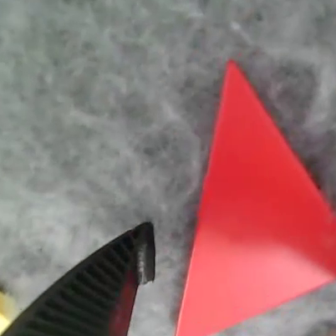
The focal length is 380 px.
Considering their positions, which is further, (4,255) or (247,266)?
(4,255)

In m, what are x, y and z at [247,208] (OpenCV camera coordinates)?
(0.022, 0.012, 0.106)

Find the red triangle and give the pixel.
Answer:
[263,214]

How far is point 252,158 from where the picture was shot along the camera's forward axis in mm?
103

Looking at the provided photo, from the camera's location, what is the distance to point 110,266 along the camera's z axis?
0.334 ft

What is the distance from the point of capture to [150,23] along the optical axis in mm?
99

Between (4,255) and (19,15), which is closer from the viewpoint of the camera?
(19,15)

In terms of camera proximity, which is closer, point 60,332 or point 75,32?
point 60,332

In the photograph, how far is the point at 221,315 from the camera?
0.403 feet

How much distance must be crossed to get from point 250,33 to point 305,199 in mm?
47

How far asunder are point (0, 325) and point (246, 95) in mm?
117

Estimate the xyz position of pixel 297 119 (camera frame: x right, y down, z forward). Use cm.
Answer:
(3.5, -1.3, 10.0)

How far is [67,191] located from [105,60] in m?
0.044

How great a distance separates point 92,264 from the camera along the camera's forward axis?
3.98 inches

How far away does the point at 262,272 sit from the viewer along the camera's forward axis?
11.3 cm

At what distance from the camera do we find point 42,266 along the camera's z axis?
0.446 feet

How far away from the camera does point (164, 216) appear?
11.9 cm

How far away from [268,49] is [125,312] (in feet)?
0.253
